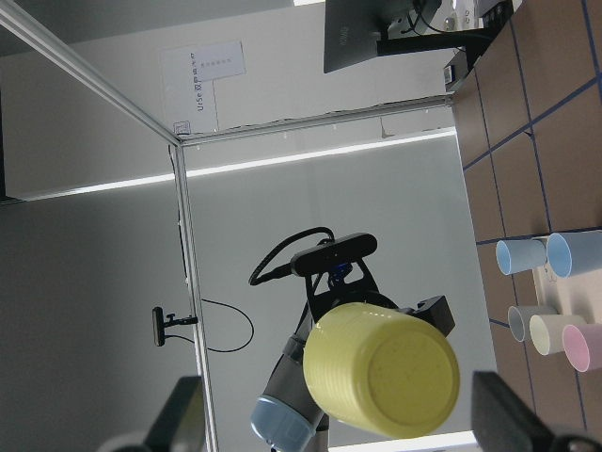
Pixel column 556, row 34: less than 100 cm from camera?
yes
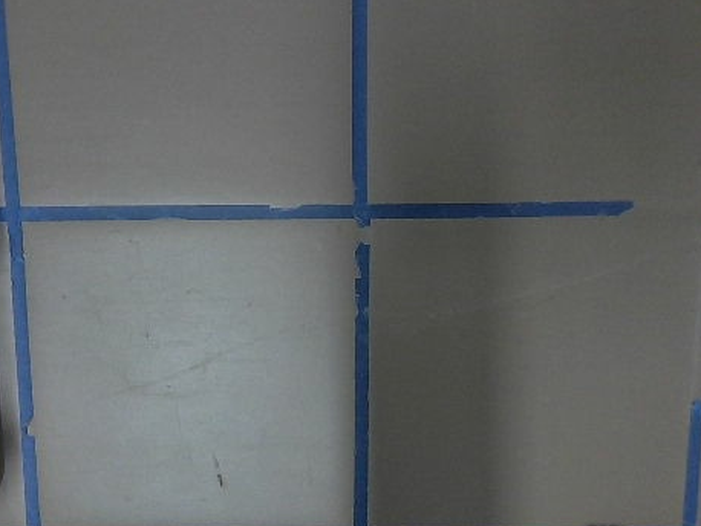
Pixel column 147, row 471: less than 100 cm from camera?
yes
